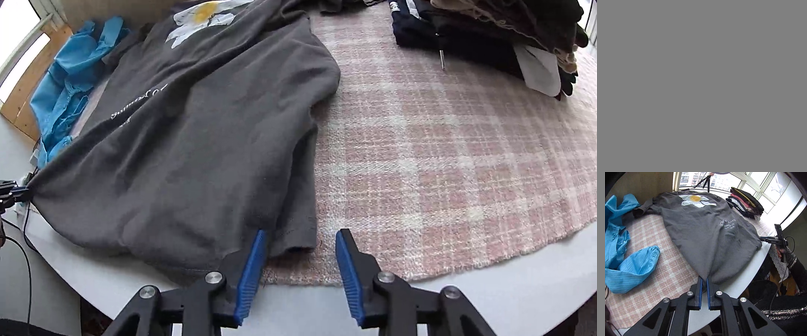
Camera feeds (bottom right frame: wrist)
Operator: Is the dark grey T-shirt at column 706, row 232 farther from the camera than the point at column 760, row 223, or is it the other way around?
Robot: The point at column 760, row 223 lies farther out.
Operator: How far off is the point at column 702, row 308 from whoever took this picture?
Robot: Somewhere near 14.4 cm.
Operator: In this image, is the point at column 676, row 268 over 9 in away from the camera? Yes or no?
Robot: no
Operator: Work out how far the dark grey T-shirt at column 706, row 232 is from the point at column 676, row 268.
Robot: They're about 14.5 cm apart.
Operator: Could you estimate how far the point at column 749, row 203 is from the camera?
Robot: Maybe 40.9 cm.
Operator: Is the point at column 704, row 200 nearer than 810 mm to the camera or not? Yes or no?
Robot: yes
